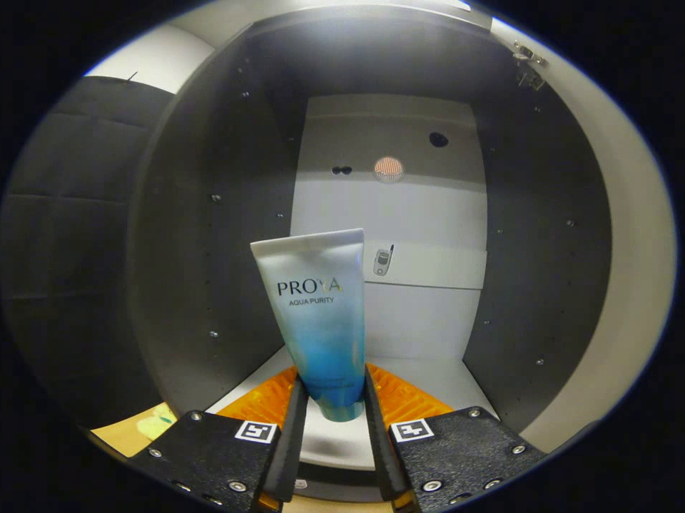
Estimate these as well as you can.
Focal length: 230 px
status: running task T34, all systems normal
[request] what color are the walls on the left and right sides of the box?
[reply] dark grey
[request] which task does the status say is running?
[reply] task T34
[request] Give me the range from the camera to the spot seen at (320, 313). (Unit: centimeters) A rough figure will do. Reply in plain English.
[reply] The spot seen at (320, 313) sits about 9 centimeters away.
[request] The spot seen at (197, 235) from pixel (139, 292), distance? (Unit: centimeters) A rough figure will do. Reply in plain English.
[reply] Around 9 centimeters.
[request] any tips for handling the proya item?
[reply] grip it gently, don't squeeze hard
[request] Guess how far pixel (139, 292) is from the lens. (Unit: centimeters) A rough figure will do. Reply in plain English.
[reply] Roughly 13 centimeters.
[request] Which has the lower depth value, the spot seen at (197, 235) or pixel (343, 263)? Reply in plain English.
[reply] It's pixel (343, 263).
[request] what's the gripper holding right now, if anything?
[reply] it's holding a blue and white proya squeeze tube between its fingers.
